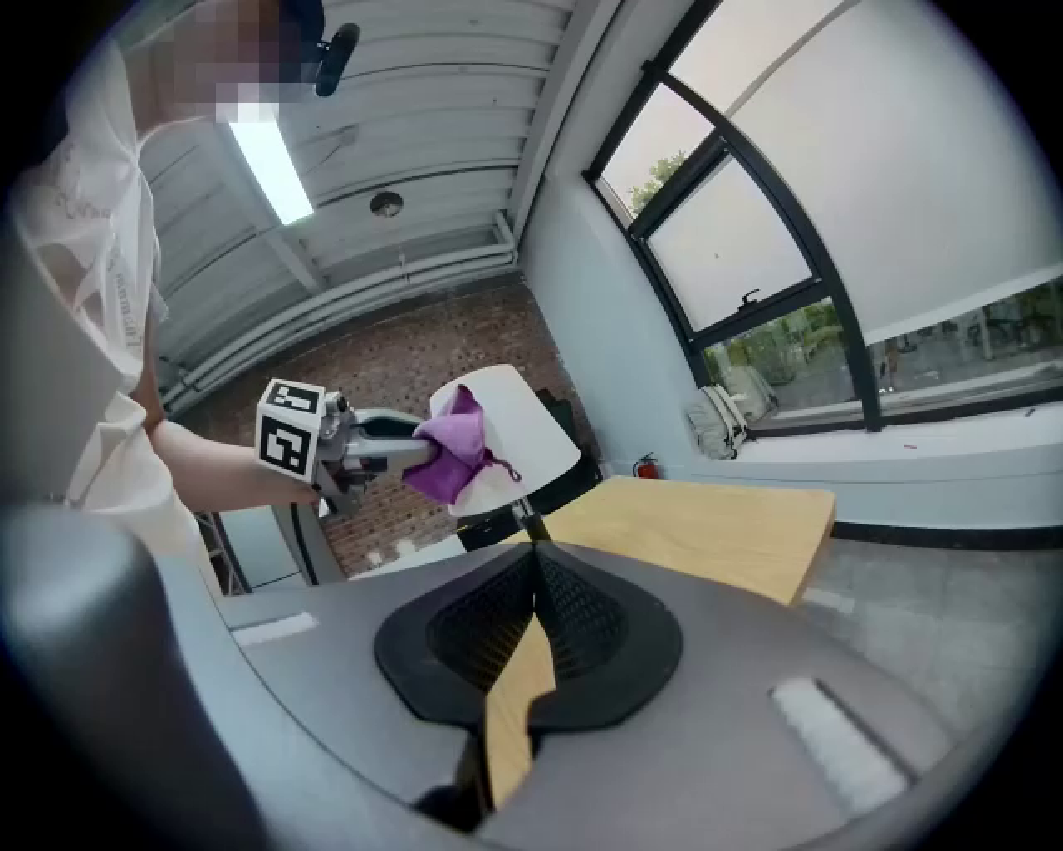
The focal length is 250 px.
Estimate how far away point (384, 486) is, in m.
1.92
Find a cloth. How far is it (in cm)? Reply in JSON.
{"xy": [447, 459], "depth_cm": 28.5}
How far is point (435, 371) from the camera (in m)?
2.15
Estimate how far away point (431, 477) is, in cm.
28.0
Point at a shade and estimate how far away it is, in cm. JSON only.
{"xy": [520, 431], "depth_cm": 30.8}
